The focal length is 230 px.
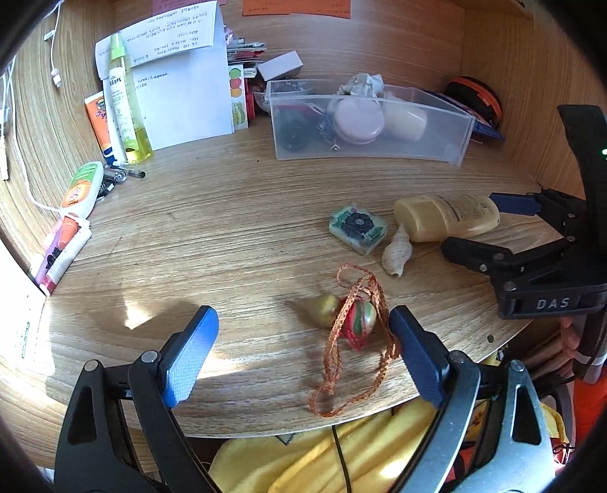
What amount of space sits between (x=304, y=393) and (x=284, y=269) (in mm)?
75

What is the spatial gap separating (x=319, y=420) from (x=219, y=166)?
0.816 ft

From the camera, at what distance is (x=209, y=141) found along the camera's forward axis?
0.974 ft

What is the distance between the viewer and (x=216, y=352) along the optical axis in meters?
0.105

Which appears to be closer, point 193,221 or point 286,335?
point 286,335

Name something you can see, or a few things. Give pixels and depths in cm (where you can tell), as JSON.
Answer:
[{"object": "clear bin", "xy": [379, 152]}, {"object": "corded charm", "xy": [357, 319], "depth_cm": 9.9}]

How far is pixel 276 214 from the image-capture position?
0.180m

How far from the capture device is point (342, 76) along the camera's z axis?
38.5cm

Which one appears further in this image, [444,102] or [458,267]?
[444,102]

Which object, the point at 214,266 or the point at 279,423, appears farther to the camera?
the point at 214,266

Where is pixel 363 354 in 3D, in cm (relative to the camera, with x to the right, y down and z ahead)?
(3.0, 5.4, 10.5)

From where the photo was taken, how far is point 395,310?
10.1 cm

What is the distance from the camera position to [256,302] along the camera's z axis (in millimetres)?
127

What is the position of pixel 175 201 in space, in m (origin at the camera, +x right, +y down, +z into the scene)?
(-0.122, -0.042, 0.196)

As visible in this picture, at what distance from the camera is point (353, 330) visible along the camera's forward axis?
9.9 cm

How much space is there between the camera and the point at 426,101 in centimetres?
28.6

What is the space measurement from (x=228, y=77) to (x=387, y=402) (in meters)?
0.385

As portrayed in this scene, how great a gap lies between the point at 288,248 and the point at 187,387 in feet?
0.349
